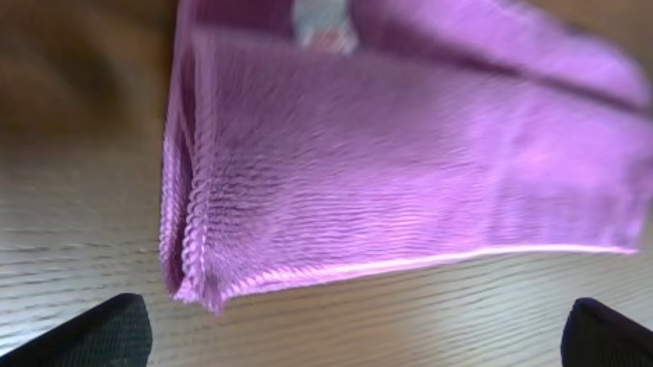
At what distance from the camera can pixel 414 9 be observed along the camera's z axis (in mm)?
174

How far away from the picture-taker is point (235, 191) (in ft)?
0.384

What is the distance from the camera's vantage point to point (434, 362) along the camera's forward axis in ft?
0.785

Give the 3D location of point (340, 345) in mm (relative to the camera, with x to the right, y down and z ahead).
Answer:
(6, 71, 202)

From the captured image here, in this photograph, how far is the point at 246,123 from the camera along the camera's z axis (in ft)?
0.380

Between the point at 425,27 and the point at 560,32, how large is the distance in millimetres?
88

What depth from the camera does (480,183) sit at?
186mm

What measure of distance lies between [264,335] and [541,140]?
0.499 feet

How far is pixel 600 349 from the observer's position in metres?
0.081

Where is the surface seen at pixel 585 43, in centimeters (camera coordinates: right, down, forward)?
(13.5, -7.3, 22.6)

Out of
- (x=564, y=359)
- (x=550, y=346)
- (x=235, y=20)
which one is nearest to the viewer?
(x=564, y=359)

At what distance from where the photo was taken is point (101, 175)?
0.138m

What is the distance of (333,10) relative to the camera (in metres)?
0.162

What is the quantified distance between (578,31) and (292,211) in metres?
0.213

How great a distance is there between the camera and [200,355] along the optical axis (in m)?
0.169

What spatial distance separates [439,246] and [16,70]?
15.1cm

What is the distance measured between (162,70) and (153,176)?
3.3 cm

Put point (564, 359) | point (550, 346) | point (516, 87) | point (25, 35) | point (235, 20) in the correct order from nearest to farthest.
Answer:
point (564, 359) < point (25, 35) < point (235, 20) < point (516, 87) < point (550, 346)

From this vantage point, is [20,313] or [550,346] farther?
[550,346]

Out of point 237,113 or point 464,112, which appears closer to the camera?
point 237,113

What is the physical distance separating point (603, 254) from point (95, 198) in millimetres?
324

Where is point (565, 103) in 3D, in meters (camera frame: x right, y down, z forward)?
(0.115, -0.038, 0.209)

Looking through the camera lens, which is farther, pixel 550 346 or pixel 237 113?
pixel 550 346
